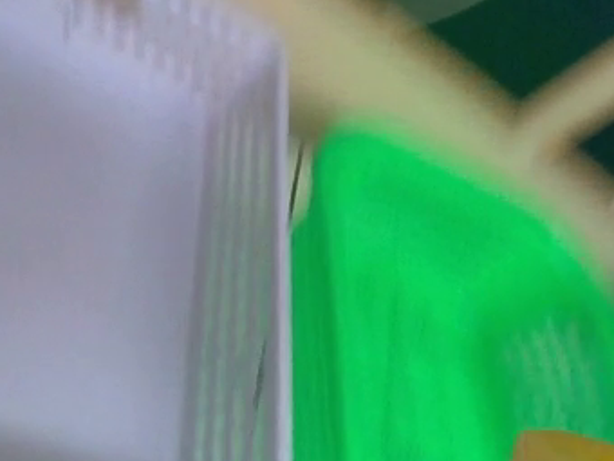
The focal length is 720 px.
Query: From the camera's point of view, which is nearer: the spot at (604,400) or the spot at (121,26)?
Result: spot at (121,26)
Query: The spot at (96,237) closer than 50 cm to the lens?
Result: Yes
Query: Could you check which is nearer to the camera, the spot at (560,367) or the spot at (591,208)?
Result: spot at (560,367)
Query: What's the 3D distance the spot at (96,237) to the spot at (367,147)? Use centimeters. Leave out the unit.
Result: 17.1
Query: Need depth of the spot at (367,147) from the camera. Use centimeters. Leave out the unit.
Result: 44.1
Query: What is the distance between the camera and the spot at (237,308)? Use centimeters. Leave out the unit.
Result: 38.1
